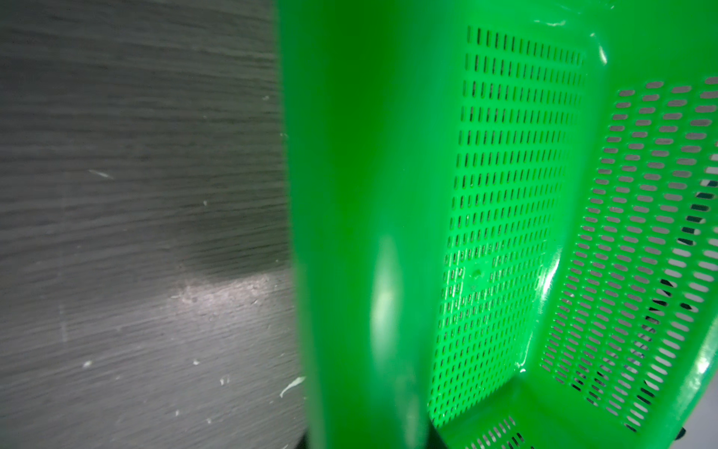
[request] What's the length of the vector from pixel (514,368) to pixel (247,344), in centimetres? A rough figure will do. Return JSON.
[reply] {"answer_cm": 23}
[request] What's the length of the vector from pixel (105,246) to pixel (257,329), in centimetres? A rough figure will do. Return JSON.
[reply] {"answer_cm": 7}
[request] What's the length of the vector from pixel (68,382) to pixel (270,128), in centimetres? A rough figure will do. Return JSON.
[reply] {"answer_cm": 12}
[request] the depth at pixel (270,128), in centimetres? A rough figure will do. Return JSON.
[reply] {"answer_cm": 10}
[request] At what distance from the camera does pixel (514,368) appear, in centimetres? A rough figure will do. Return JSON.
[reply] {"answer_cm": 23}
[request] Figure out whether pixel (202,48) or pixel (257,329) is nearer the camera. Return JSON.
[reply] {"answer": "pixel (202,48)"}
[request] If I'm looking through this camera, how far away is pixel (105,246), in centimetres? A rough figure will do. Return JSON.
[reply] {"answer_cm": 9}
